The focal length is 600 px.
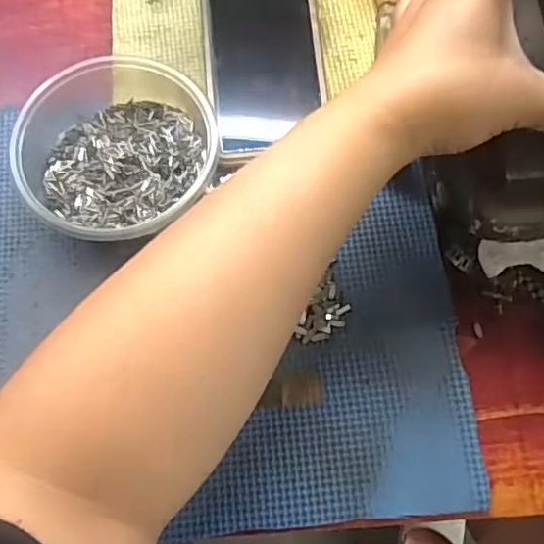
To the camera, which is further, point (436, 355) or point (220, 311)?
point (436, 355)

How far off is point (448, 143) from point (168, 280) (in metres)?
0.145

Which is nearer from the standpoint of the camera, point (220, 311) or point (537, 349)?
point (220, 311)

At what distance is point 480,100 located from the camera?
0.891 ft

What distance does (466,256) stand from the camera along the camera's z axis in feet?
1.189

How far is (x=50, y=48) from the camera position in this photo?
43.0 centimetres

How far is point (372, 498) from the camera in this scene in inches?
12.24

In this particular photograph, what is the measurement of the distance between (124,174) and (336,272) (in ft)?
0.448

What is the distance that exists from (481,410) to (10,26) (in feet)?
1.331

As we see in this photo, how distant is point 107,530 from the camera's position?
20.4 cm

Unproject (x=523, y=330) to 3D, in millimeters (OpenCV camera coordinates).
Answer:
(146, 35, 351)

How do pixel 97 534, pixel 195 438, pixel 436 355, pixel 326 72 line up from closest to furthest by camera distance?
pixel 97 534
pixel 195 438
pixel 436 355
pixel 326 72

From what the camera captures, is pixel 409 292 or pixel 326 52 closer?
pixel 409 292

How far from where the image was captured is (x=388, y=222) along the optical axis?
369mm

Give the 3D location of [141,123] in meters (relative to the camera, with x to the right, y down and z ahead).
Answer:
(-0.079, -0.090, 0.369)

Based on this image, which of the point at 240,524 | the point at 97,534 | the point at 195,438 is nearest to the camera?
the point at 97,534

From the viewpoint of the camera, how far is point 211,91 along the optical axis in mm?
391

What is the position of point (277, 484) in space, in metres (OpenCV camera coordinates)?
(0.003, 0.114, 0.315)

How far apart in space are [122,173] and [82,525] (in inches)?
8.31

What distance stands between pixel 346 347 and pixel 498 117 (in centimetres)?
14.1

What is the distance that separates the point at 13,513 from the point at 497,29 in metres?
0.275

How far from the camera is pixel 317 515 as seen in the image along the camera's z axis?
0.310 meters

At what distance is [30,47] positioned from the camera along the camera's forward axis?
42.8cm
